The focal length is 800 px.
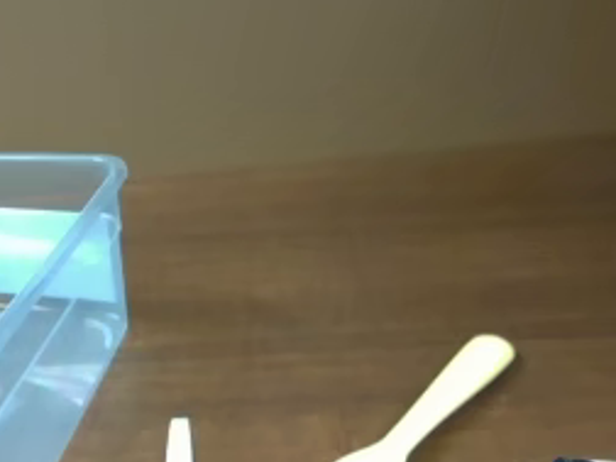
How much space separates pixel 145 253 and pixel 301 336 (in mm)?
137

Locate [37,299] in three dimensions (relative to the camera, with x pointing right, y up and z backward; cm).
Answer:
(-10.9, -2.8, -30.9)

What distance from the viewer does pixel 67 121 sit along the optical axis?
1.905 ft

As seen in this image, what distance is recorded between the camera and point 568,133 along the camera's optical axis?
2.181ft

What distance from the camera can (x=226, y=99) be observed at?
0.596 metres

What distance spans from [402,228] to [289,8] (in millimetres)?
177

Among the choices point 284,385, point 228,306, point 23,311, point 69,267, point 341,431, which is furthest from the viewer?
point 228,306

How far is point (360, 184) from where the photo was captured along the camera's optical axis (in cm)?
59.6

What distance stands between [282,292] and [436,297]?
3.35 inches

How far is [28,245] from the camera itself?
436 mm

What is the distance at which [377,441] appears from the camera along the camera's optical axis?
363 millimetres

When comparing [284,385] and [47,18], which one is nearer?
[284,385]

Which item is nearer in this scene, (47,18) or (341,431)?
(341,431)

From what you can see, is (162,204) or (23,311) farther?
(162,204)

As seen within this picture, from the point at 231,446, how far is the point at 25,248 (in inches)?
6.80

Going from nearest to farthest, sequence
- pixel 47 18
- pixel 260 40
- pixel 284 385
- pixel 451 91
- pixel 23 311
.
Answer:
pixel 23 311, pixel 284 385, pixel 47 18, pixel 260 40, pixel 451 91

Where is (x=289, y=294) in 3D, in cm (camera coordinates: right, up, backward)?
(-1.3, -3.7, -46.7)

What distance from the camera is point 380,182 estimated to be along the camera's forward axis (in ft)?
1.968

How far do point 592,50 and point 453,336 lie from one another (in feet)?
1.009

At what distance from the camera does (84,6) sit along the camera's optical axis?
1.773 ft

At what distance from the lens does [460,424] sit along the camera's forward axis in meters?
0.373

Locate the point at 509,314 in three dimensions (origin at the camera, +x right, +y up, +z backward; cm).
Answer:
(10.3, -4.4, -45.0)

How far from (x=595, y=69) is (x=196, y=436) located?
1.443ft
